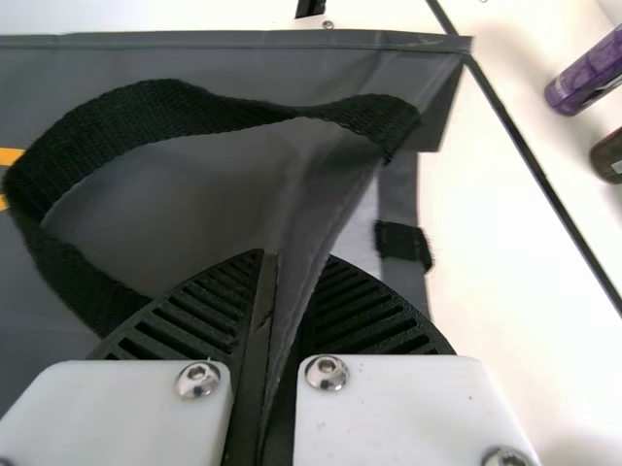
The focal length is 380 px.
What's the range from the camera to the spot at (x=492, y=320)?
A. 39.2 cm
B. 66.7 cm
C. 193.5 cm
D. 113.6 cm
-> A
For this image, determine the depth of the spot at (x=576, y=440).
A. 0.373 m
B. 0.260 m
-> A
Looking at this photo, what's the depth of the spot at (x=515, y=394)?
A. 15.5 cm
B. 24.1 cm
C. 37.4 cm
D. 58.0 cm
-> C
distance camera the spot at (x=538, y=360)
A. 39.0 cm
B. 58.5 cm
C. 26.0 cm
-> A
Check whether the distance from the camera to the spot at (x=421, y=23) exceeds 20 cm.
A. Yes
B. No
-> A
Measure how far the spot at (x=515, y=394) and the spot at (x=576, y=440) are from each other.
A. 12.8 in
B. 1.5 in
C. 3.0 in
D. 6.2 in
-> C
